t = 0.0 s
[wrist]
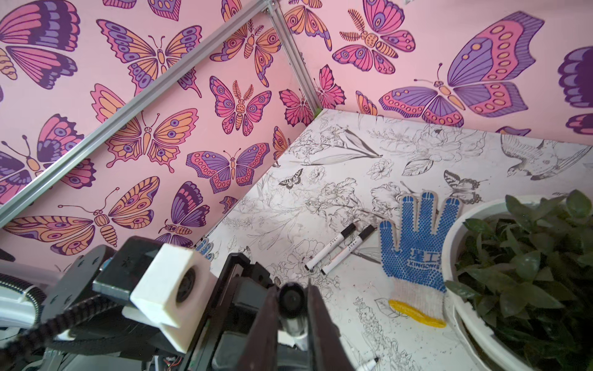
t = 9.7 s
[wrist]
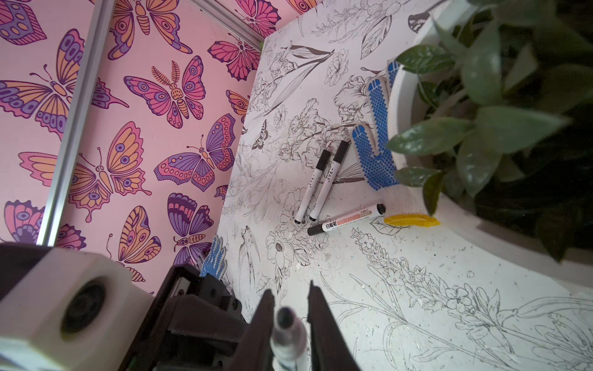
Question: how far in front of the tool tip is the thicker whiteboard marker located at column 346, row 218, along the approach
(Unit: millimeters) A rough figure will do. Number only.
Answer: 187

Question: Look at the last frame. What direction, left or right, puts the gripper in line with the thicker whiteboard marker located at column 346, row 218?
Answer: right

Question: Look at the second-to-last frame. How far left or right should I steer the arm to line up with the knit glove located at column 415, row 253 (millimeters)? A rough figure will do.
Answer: 221 to the right

